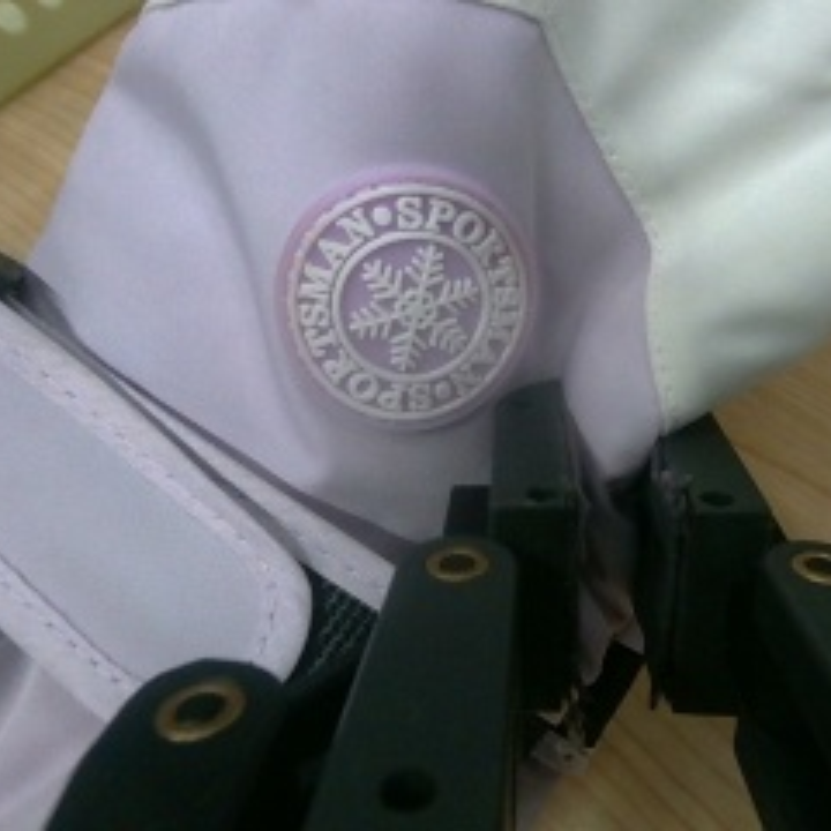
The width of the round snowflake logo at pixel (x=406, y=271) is 2.9 cm.
